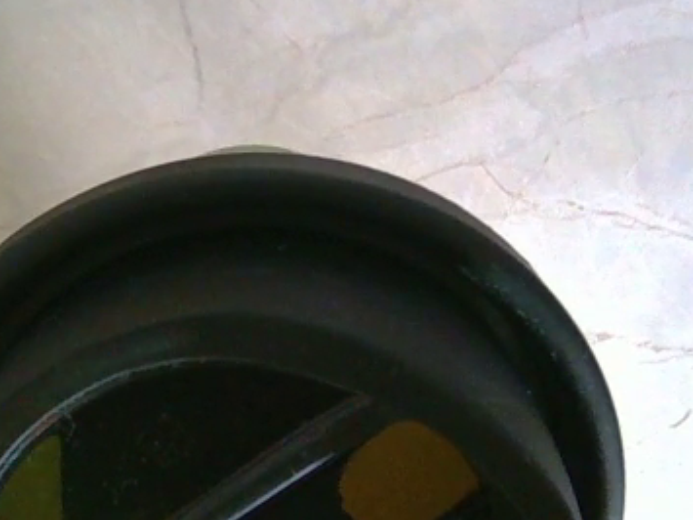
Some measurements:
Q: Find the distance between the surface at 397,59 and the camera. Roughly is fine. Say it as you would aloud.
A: Twenty-nine centimetres.
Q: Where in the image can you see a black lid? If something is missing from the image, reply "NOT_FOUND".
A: 252,472
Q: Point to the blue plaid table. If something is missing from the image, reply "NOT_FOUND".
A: NOT_FOUND
